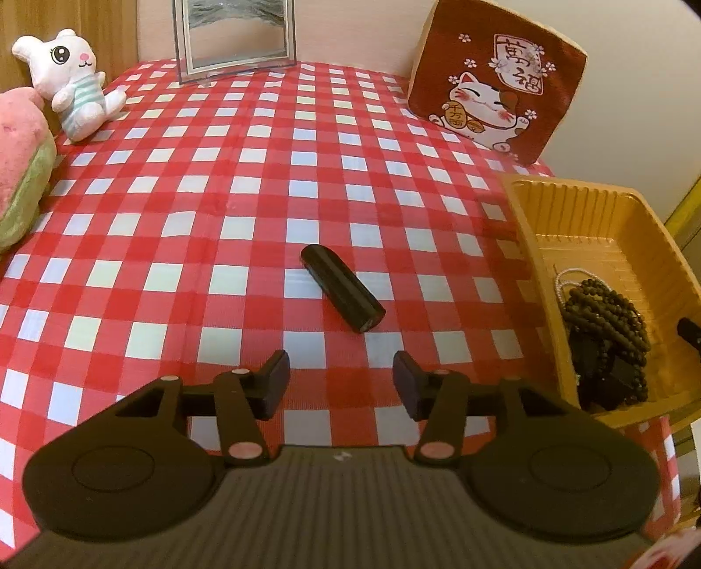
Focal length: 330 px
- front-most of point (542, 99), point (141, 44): point (542, 99)
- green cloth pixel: not in this picture
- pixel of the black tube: (343, 294)
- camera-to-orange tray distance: 24.6 centimeters
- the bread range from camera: bread not found
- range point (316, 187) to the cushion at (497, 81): 31.5 centimeters
